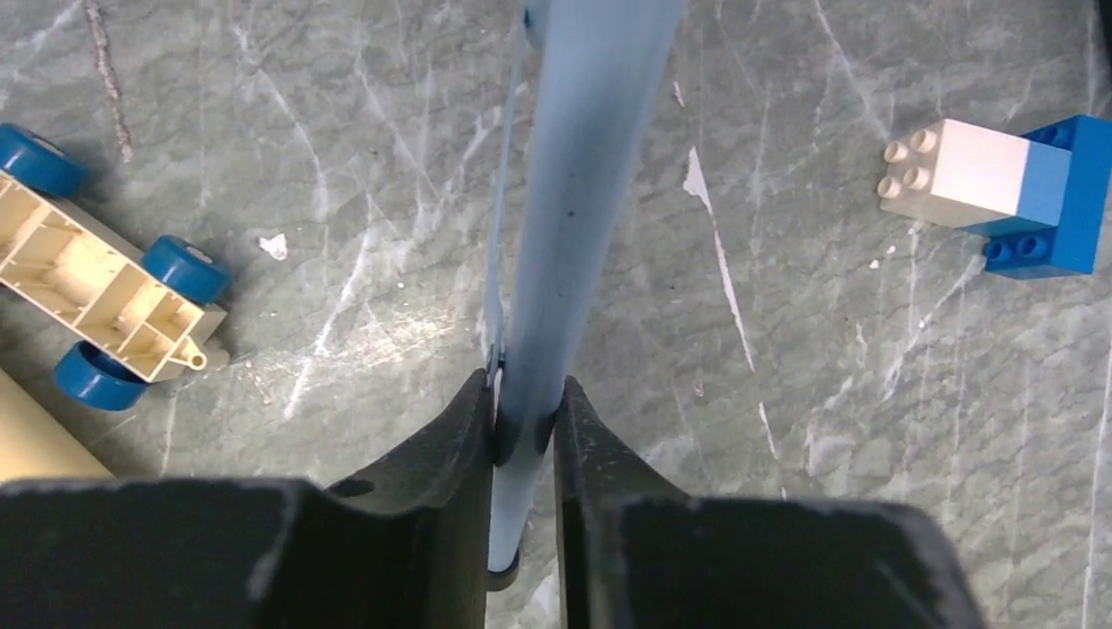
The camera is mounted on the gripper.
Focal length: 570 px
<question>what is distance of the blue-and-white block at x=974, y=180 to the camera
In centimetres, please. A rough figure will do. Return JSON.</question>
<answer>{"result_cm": 23}</answer>
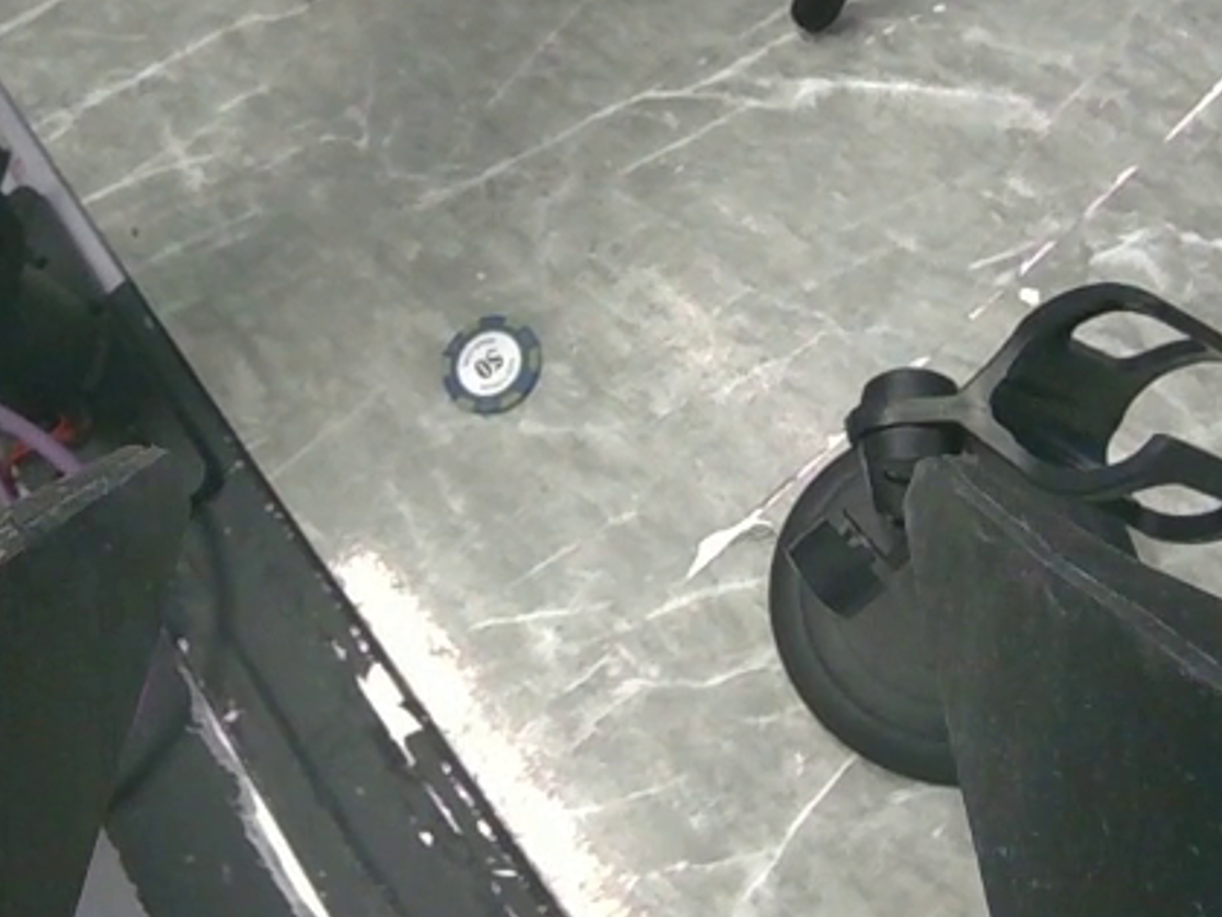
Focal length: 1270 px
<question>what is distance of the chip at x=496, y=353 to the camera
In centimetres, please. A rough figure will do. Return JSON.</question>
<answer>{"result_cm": 49}</answer>
